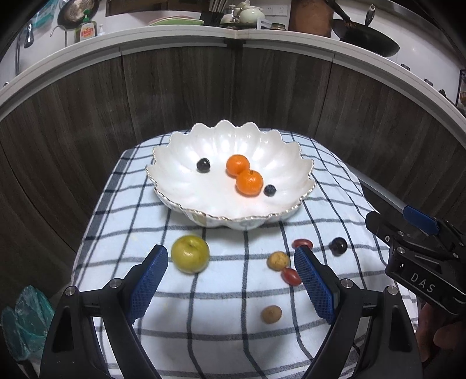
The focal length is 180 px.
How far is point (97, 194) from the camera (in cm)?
45.4
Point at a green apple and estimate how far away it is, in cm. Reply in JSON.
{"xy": [190, 254], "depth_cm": 19.3}
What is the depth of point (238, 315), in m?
0.178
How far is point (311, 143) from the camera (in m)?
0.469
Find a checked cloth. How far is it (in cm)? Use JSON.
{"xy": [221, 294], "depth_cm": 19.6}
